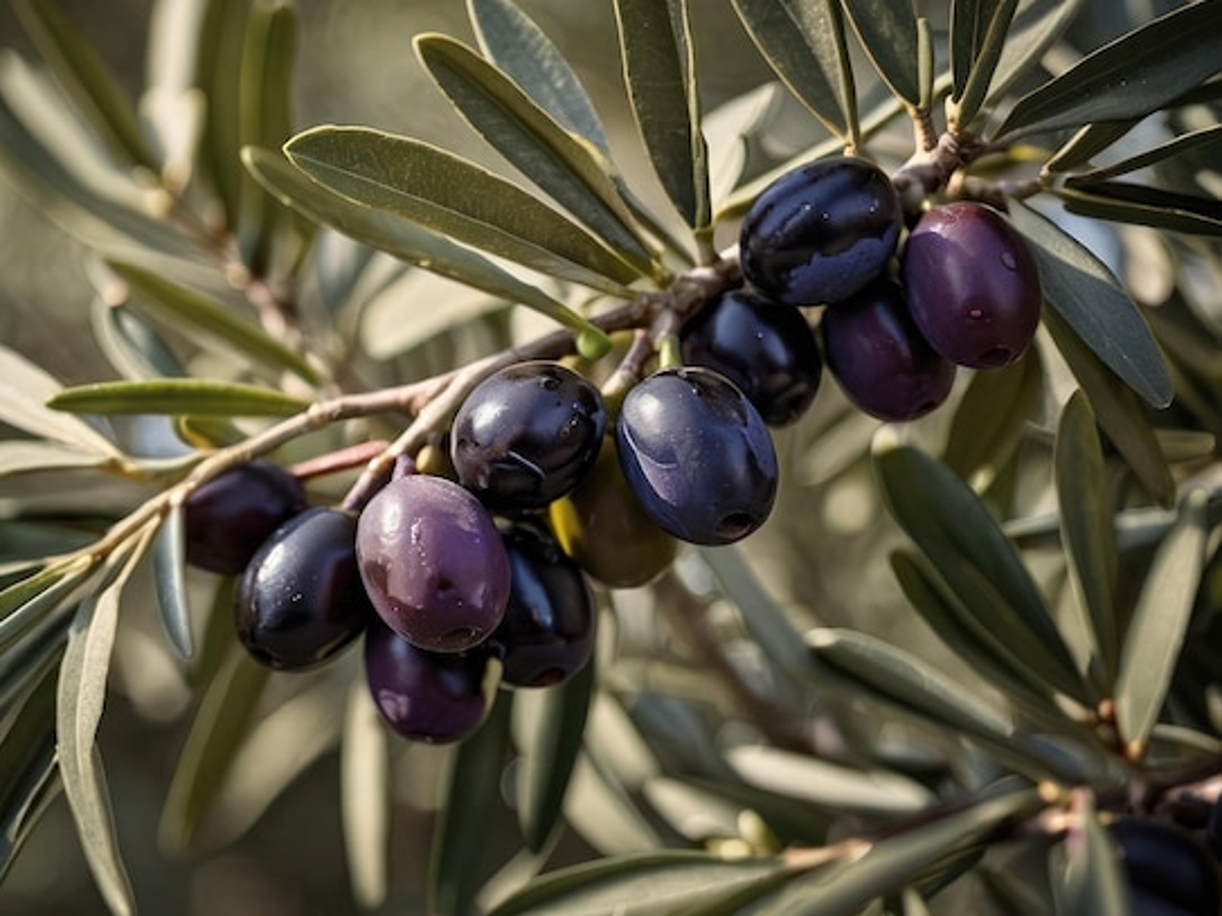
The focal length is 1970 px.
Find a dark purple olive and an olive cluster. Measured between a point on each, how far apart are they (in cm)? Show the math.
Dark purple olive: at (433, 563), depth ≈ 22.1 cm
Olive cluster: at (890, 282), depth ≈ 23.9 cm
Difference across the image ≈ 6.4 cm
Depth difference = 23.9 − 22.1 = 1.8 cm
Distance = √(difference across the image² + depth difference²) = √(6.4² + 1.8²) = 6.6 cm
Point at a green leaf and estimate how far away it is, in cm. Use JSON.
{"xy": [401, 237], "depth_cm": 25.4}
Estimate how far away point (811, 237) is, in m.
0.23
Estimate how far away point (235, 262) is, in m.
0.36
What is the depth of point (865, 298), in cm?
23.8
